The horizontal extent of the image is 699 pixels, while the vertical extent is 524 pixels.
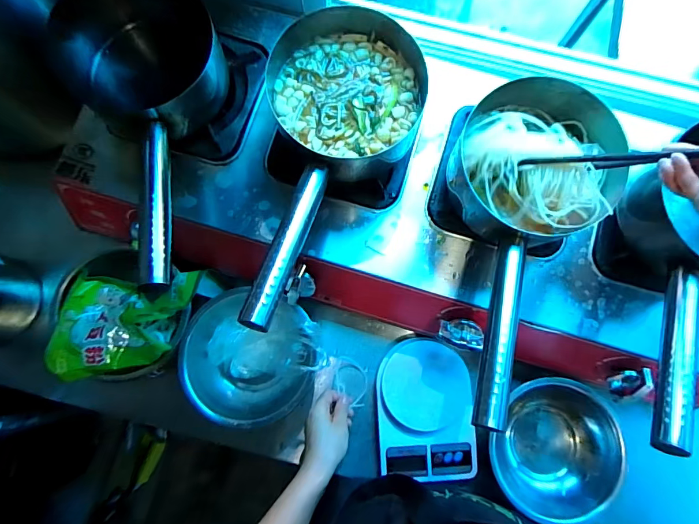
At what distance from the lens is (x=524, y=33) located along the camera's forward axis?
1568 mm

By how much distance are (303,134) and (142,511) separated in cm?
129.4

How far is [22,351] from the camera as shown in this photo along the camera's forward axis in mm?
620

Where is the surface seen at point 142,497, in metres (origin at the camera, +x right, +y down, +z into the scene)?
(-0.618, 0.705, 1.209)

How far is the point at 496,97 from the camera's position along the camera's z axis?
44.0cm

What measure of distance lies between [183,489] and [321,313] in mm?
1034

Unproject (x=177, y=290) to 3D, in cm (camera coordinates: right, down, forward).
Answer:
(-24.2, 4.0, 56.9)

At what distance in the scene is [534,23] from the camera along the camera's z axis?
1.544 metres

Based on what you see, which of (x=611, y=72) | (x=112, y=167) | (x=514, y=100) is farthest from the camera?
(x=611, y=72)

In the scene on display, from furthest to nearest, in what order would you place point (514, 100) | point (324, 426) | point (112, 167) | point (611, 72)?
point (611, 72)
point (112, 167)
point (324, 426)
point (514, 100)

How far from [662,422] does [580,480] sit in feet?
0.820

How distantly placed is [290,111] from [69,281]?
0.396 metres

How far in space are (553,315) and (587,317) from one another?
4.0cm

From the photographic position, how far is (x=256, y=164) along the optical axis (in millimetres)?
545

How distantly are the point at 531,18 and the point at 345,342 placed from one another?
5.203ft

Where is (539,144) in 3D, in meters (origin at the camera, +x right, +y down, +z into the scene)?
(0.206, -0.127, 0.426)

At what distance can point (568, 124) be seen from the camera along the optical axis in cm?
48.3

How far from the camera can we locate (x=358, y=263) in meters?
0.520

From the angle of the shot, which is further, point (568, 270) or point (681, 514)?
point (681, 514)

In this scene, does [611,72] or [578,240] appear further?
[611,72]

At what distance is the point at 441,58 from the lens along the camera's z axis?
61.8 centimetres

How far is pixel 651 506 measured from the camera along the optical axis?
585 mm
